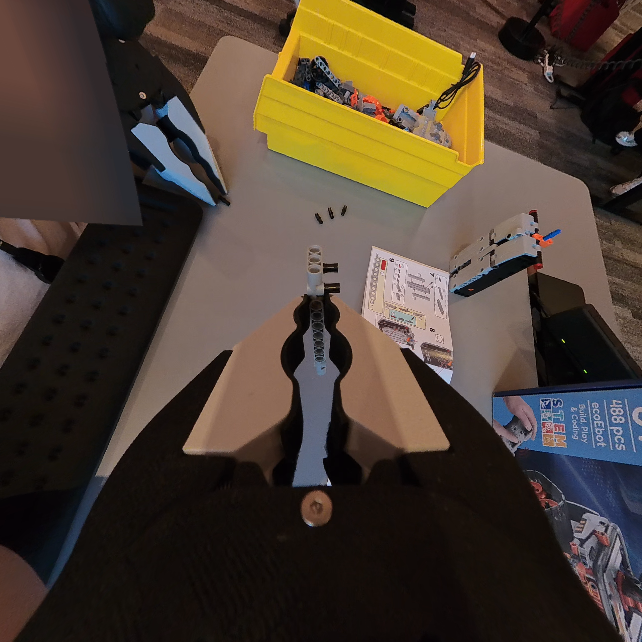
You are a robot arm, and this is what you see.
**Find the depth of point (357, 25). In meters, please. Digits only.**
0.395

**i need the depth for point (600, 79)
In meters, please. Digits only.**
2.119

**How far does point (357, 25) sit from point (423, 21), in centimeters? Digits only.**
250.3

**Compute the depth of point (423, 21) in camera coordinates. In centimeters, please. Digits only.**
199.7

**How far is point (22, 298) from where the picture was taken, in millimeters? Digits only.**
260

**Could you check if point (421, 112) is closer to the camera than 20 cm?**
no

